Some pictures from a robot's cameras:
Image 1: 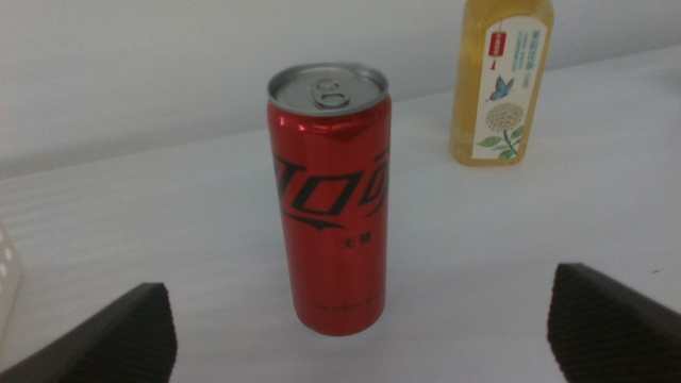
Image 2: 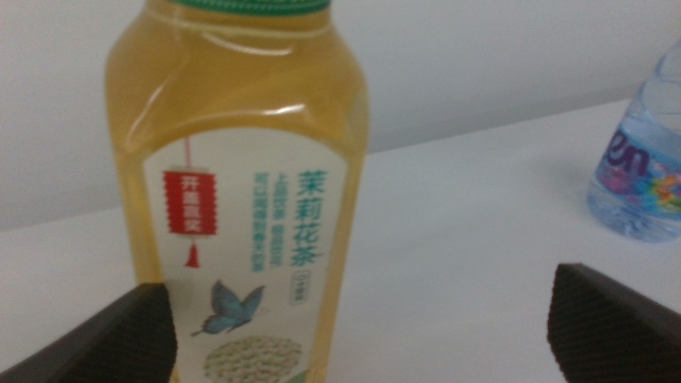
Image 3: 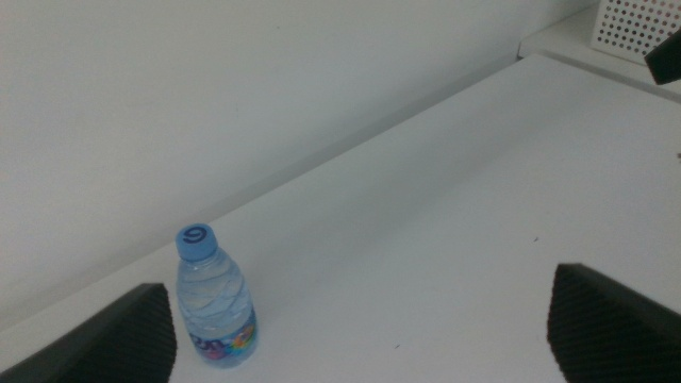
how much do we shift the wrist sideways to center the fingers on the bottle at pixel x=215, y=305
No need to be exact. That's 11 centimeters to the left.
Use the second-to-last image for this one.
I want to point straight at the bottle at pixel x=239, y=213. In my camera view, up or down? Up, as the camera sees it.
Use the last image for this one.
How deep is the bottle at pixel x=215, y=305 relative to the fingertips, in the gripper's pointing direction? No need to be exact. Something like 26 centimeters.
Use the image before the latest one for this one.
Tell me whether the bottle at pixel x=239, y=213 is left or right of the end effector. Confirmed: left.
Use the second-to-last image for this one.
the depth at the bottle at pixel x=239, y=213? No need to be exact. 11 centimeters or so.
